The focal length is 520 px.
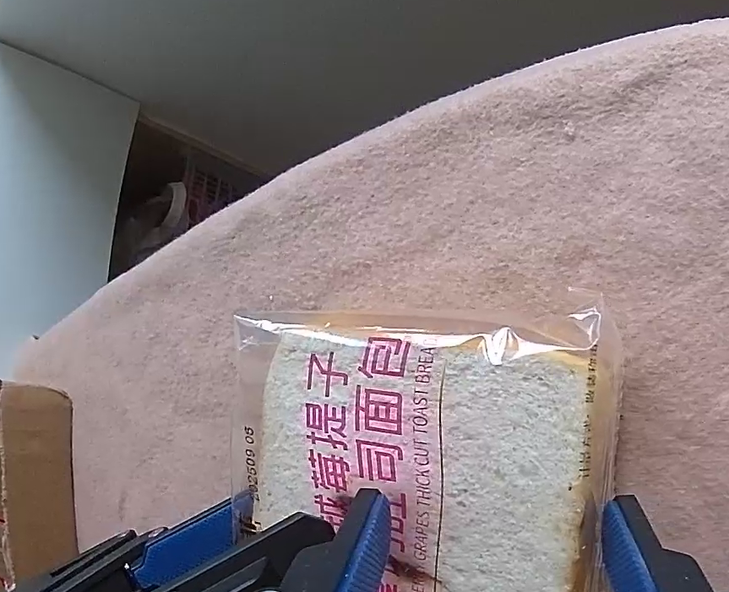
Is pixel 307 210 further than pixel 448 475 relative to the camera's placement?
Yes

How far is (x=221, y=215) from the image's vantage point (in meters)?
0.25

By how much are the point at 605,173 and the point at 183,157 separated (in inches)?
31.73

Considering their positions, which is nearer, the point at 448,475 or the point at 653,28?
the point at 448,475

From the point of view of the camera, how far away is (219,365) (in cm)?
22.7

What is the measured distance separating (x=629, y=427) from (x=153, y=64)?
0.74m

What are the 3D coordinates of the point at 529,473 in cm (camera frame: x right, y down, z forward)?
(3.2, 3.5, 9.6)

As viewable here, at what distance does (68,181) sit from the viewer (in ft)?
2.01

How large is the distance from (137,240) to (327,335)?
813 millimetres

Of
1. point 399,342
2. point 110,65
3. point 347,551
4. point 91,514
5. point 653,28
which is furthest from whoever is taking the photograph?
point 110,65

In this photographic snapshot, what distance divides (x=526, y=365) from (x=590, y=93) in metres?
0.10

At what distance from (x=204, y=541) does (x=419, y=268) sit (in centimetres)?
11.5

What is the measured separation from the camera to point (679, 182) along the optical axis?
0.12 m

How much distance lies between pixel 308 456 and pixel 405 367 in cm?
3.6

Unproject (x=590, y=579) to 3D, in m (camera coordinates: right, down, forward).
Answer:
(0.049, 0.064, 0.096)

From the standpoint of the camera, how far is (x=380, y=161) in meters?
0.19

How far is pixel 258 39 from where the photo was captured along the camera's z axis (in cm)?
62.3

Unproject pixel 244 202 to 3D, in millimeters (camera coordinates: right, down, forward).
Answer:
(-58, -45, 240)

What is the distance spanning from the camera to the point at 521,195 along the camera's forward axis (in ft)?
0.50

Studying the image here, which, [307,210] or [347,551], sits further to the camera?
[307,210]

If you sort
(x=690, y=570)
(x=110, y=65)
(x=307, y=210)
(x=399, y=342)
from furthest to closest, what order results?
(x=110, y=65) > (x=307, y=210) > (x=399, y=342) > (x=690, y=570)

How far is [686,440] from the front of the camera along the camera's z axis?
107mm

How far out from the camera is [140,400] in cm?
27.0
